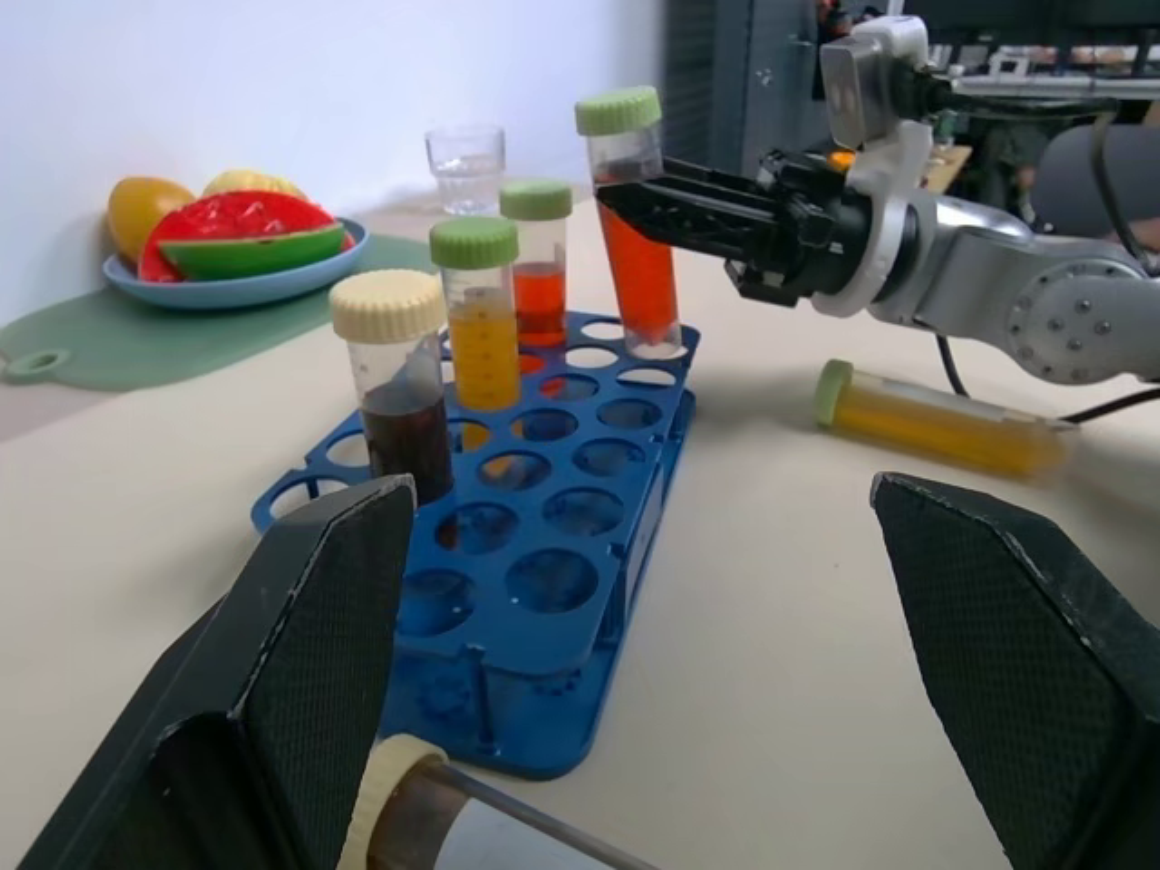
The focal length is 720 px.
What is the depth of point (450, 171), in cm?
77.6
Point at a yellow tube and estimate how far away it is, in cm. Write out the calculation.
Pixel: (889, 412)
Endpoints: (933, 455), (950, 394)
Size in pixels = √((950 - 933)² + (455 - 394)²) = 63 px
Actual size ≈ 3.1 cm
Depth = focal length · actual size / size in pixels = 720 · 3.1 / 63 = 35.4 cm
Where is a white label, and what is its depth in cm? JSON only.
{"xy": [484, 838], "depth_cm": 16.5}
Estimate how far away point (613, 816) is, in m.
0.197
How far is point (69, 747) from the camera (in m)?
0.219
